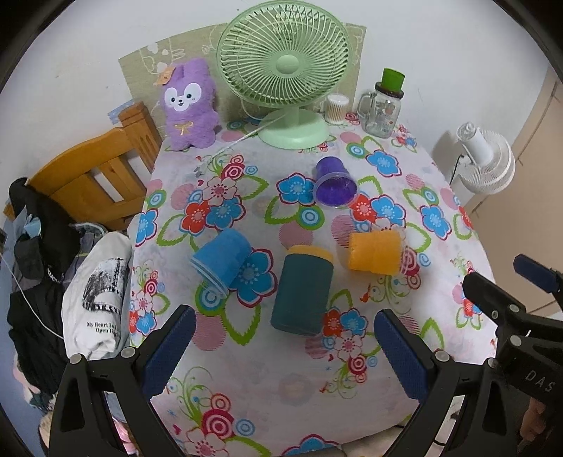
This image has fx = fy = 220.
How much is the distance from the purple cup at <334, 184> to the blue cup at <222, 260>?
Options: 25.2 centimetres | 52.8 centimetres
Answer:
25.2 centimetres
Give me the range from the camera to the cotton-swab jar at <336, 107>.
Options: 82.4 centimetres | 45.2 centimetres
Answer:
45.2 centimetres
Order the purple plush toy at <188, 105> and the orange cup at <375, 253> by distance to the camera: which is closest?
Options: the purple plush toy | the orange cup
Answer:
the orange cup
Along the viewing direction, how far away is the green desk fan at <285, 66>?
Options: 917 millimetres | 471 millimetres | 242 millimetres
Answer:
242 millimetres
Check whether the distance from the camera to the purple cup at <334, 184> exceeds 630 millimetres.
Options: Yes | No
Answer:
No
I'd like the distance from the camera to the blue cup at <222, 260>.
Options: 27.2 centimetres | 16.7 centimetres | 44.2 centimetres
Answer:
27.2 centimetres
